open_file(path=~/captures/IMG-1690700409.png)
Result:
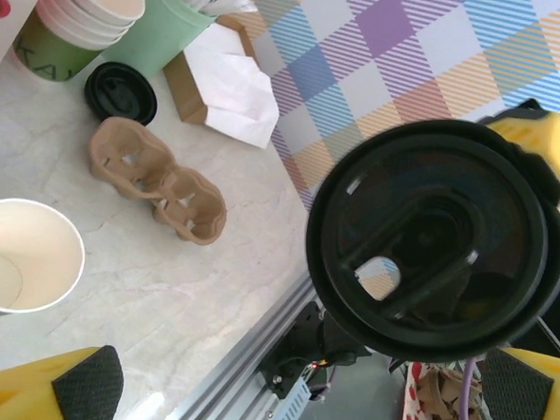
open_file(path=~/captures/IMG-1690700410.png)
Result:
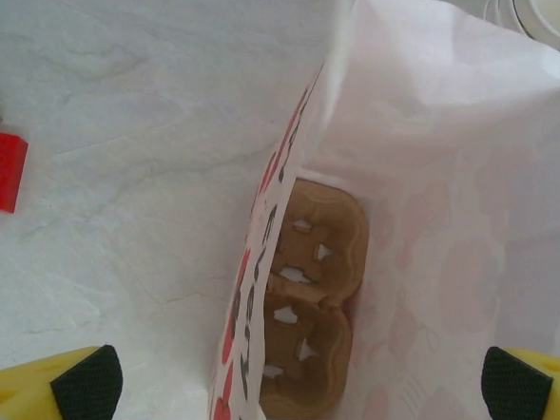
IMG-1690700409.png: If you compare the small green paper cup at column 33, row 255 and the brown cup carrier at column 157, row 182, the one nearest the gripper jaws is the small green paper cup.
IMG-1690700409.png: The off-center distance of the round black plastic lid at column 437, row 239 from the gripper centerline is 5 cm right.
